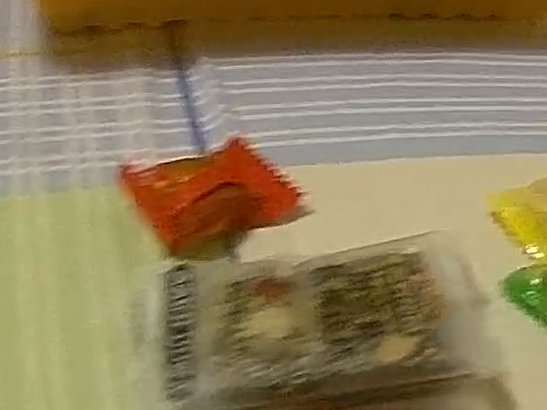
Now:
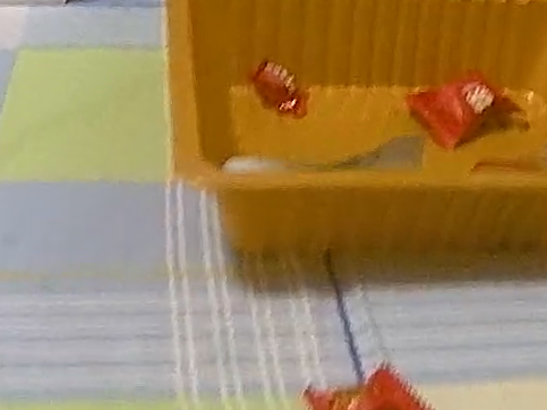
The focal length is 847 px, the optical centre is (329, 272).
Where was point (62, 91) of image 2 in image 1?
out of view
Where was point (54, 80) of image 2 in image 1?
out of view
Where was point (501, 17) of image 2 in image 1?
out of view
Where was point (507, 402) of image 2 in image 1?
[411, 184]
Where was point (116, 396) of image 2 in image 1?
out of view
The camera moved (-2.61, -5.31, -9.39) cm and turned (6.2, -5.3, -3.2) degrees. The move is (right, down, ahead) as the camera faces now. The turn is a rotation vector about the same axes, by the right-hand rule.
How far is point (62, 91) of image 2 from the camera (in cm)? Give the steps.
Same point in image 1: out of view, so can't triangulate
Depth by eye ≈ 48.7 cm
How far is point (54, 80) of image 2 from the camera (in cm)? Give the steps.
Same point in image 1: out of view, so can't triangulate
Depth by eye ≈ 49.6 cm
